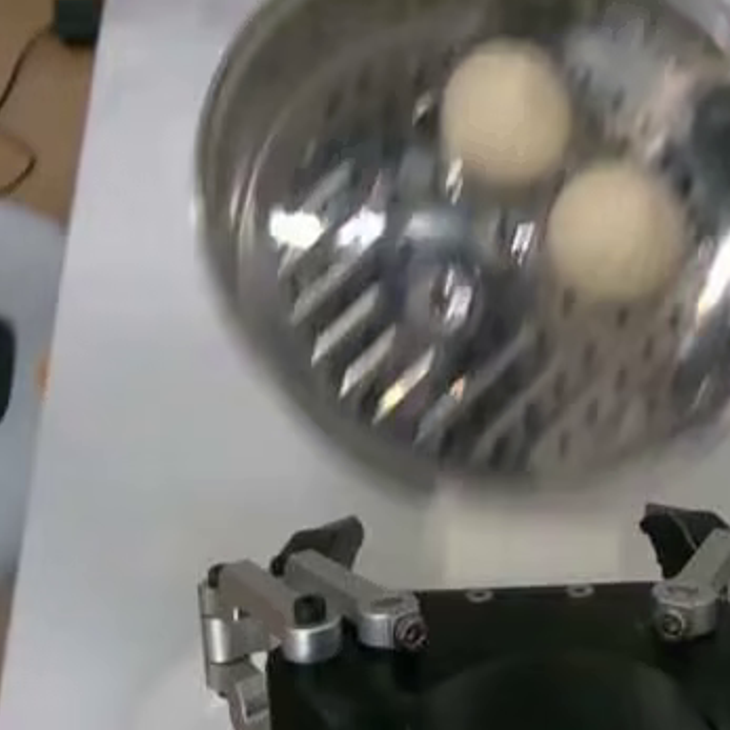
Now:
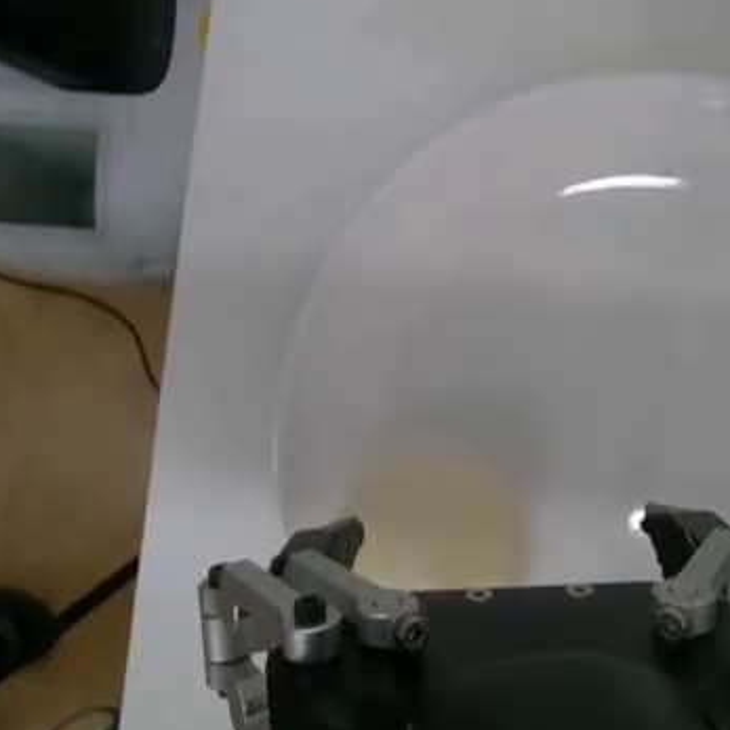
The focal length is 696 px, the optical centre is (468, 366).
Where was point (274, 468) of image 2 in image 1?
out of view
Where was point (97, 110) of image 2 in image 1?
out of view
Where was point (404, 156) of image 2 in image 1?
[156, 642]
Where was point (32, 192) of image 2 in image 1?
out of view
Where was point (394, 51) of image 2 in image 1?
[147, 566]
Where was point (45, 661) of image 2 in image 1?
out of view
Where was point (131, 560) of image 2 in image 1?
out of view
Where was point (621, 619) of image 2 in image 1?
on the gripper
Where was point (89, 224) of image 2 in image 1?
out of view
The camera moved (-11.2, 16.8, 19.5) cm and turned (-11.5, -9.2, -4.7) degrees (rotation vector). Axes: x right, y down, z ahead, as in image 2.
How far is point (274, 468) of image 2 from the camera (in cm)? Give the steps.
In image 1: out of view, so can't triangulate
Estimated depth ~ 30.1 cm
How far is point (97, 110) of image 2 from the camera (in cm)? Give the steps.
In image 1: out of view, so can't triangulate
Estimated depth ~ 79.9 cm
